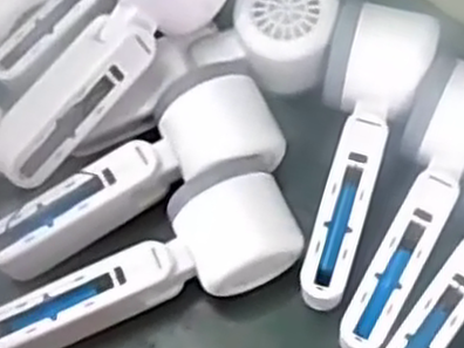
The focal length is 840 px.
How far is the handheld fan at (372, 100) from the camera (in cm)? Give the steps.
Endpoints: (405, 10), (319, 312)
Physical span ≈ 16.9 cm
Span in pixels = sqrt((405 - 319)^2 + (312 - 10)^2) = 314 px
Distance from the camera = focal length * physical span / span in pixels = 840 * 16.9 / 314 = 45.2 cm
